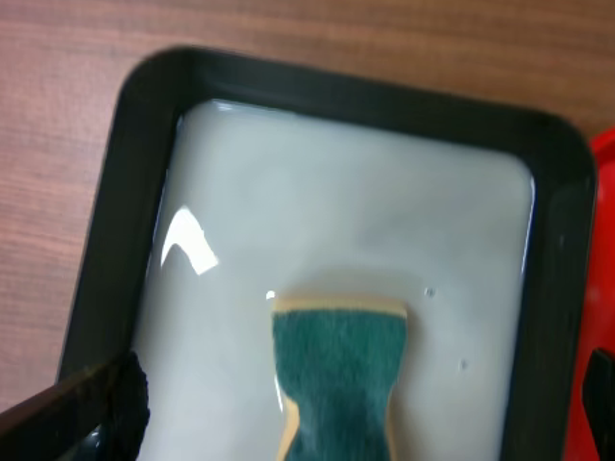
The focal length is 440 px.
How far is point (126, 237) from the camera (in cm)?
17.9
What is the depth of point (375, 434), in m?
0.175
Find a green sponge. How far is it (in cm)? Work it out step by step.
Location: (339, 334)
Endpoints: (277, 378), (396, 378)
Apparent span = 396 - 277 = 119 px
Real span ~ 4.8 cm
Depth = focal length * real span / apparent span = 440 * 4.8 / 119 = 17.7 cm
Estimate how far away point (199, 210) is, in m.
0.201
